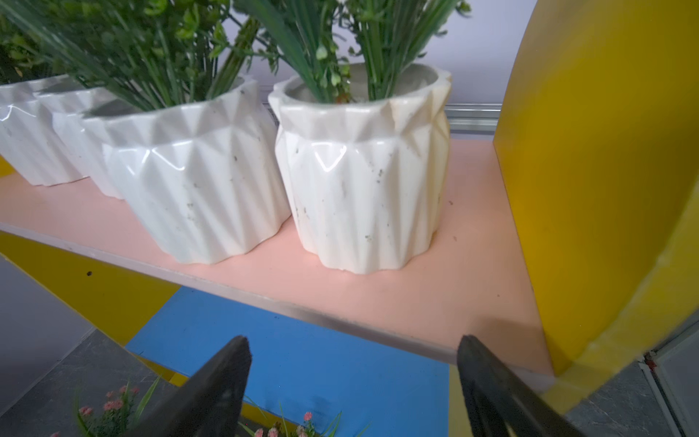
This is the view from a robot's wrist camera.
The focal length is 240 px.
how far apart the end pot at (x=363, y=188) and the yellow side panel at (x=604, y=150)
[centimetres] Digits only.
8.3

If you measured straight from point (x=251, y=290) to point (x=368, y=270) with a ruler, what would you get? [centimetres] Digits only.
6.4

Distance between point (x=150, y=73) and point (x=289, y=363) please
[centimetres] Digits only.
35.2

Say how far point (x=563, y=67) is from point (x=197, y=184). [centimetres] Digits only.
18.3

Where along the depth axis is the end pot at (x=363, y=188), counting from the camera? [centimetres] Digits only.
10.7

